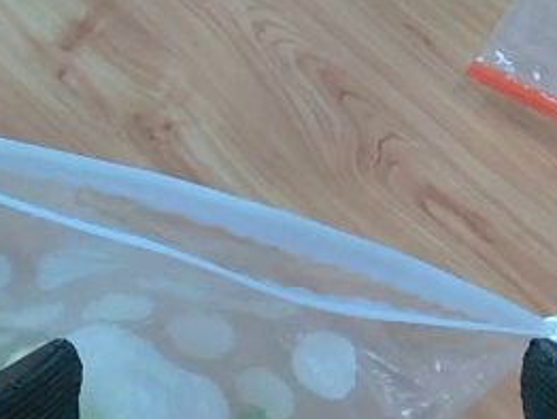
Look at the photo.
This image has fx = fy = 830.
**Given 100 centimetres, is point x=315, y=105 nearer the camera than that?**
yep

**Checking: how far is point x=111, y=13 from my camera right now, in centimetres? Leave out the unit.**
54

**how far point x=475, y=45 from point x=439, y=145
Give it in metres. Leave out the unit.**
0.08

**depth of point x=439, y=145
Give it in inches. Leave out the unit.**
20

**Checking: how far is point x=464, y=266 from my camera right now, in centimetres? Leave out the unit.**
46

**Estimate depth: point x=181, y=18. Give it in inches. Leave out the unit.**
21

